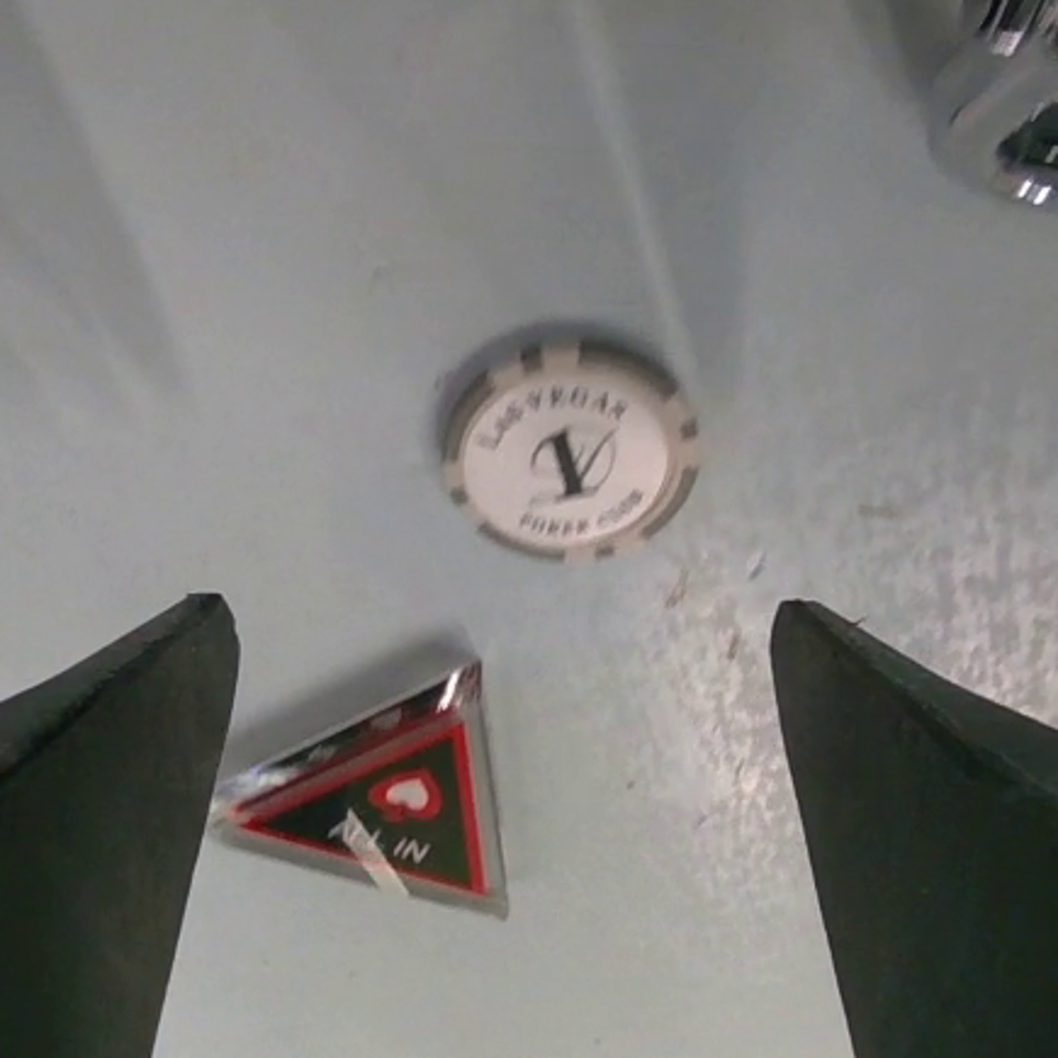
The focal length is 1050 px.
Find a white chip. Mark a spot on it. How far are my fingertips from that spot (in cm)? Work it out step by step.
Where the fingertips would meet: pixel (493, 618), depth: about 14.9 cm
White chip: pixel (570, 429), depth: about 16.1 cm
Ahead = object depth - fingertip depth = 16.1 - 14.9 = 1.2 cm
Right of the fingertips: about 1.2 cm
Down from the fingertips: about -2.8 cm
Straight-line distance = sqrt(ahead^2 + right^2 + down^2) = sqrt(1.2^2 + 1.2^2 + (-2.8)^2) = 3.3 cm
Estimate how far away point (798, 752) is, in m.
0.14
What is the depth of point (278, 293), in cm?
14.9
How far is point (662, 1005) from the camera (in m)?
0.27
